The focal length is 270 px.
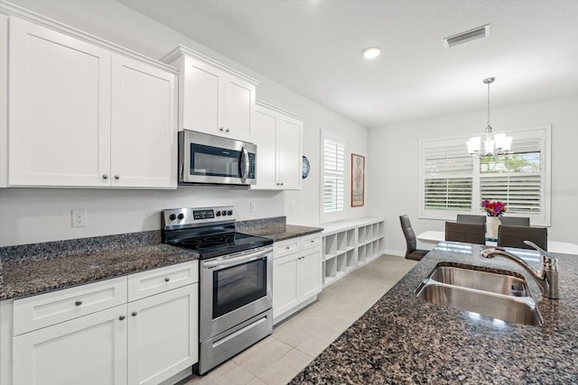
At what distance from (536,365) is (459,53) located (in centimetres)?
299

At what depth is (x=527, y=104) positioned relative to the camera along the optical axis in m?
4.20

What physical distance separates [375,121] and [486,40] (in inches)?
112

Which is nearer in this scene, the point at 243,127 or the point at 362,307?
the point at 243,127

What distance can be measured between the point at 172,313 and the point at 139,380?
39 cm

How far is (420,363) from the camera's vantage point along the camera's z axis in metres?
0.69

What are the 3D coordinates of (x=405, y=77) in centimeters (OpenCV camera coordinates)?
(145, -143, 330)

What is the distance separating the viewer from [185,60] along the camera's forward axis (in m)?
2.06

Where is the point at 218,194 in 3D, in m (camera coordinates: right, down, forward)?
(-0.72, 0.02, 2.70)

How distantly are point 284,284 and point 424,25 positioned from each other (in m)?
2.66

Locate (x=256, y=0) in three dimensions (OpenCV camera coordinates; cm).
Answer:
(-25, -146, 201)

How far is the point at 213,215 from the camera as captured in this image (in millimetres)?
2553

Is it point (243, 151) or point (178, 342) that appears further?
point (243, 151)

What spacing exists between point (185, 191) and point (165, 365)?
52.6 inches

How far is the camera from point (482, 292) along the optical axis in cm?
119

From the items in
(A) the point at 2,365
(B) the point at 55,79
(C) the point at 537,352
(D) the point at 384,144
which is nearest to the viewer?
(C) the point at 537,352

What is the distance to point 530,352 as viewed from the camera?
2.44 ft

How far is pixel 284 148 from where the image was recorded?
3.12 meters

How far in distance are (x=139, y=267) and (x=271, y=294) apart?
1226 millimetres

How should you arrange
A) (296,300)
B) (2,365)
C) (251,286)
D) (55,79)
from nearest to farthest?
(2,365) < (55,79) < (251,286) < (296,300)

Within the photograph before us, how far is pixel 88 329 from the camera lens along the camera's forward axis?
139cm

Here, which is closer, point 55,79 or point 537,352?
point 537,352

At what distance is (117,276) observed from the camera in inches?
58.2
